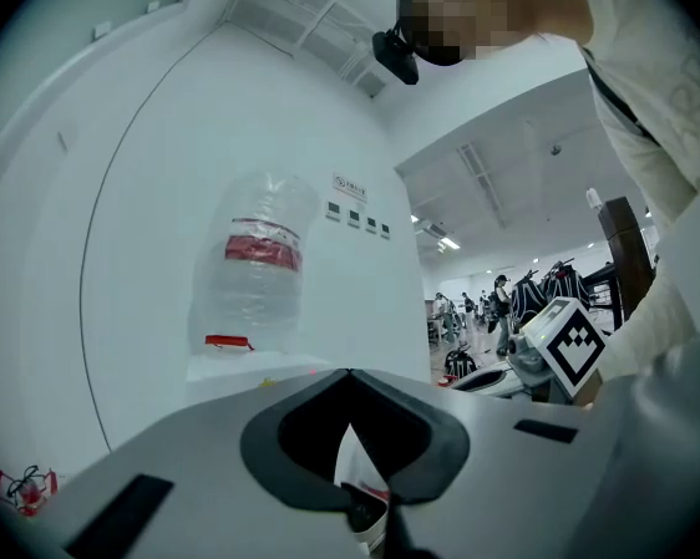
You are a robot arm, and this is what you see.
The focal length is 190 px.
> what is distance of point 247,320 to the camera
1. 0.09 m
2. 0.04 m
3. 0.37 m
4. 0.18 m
3.
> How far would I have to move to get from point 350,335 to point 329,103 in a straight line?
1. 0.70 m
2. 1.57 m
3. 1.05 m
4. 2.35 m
2.
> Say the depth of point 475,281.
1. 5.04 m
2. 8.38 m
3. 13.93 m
1.
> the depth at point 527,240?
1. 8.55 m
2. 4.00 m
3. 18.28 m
2.
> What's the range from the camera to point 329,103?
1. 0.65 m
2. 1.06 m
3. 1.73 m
2.
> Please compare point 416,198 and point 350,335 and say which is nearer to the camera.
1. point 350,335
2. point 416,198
1.
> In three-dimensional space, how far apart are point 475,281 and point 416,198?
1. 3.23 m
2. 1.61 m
1.
